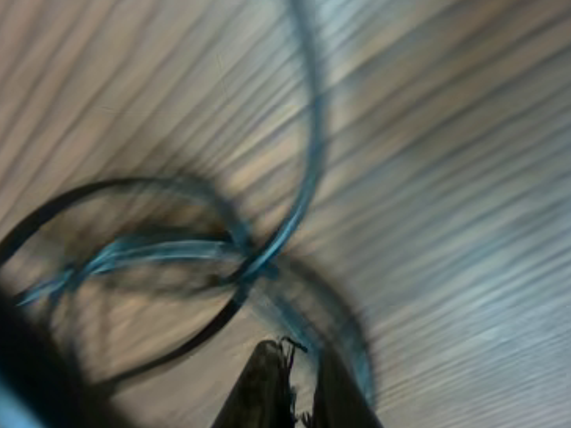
Guess how far the point at (102, 350) is from the lens. [inches] Leave out the unit. 9.5
Guess how far the point at (512, 165) is from the lens. [inches] Leave out the unit. 5.7
Guess how far the point at (176, 355) is from the lens. [inches] Leave out the unit. 9.1
Guess how far the point at (278, 311) is from the lens. [inches] Leave out the unit. 7.9
Guess how far the point at (556, 151) is from the lens. [inches] Leave out the unit. 5.5
Guess how far the point at (54, 79) is from the lens. [inches] Leave out the unit. 6.9
Camera-to-point at (377, 331) range, in inches? Leave out the unit. 7.5
